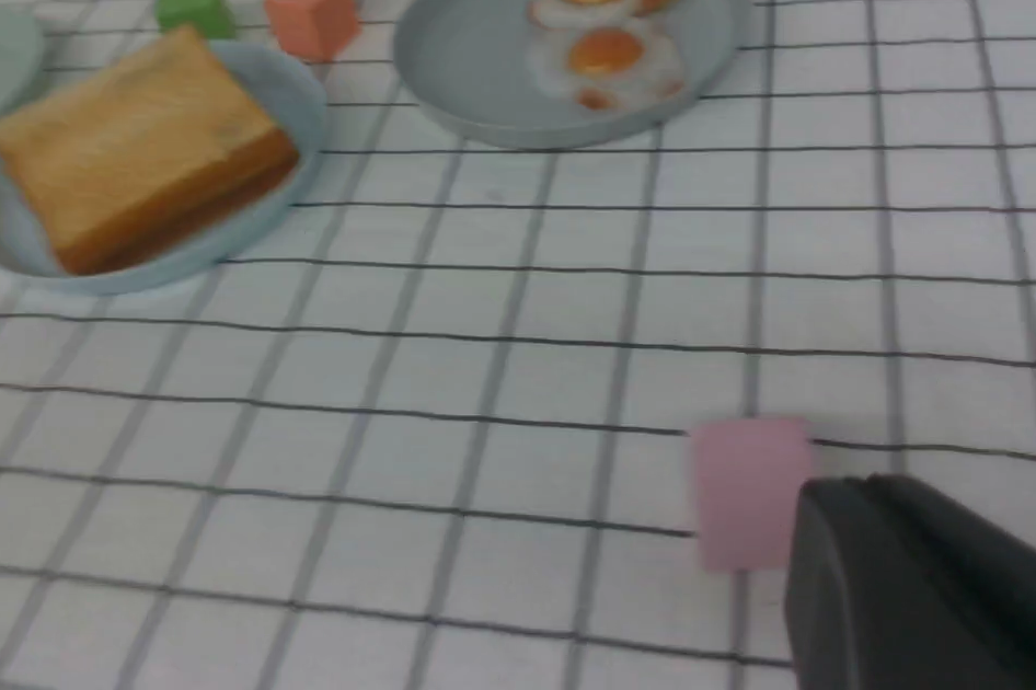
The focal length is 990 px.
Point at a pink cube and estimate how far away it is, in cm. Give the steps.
Position in the image: (311, 12)
Endpoints: (271, 24), (354, 5)
Apparent size = √((354 − 271)² + (24 − 5)²) = 85 px
Physical size ≈ 4.9 cm
Distance from the camera = focal length × physical size ÷ apparent size = 990 × 4.9 ÷ 85 = 57.1 cm
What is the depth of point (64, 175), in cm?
46.4
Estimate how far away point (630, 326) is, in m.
0.396
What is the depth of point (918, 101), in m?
0.457
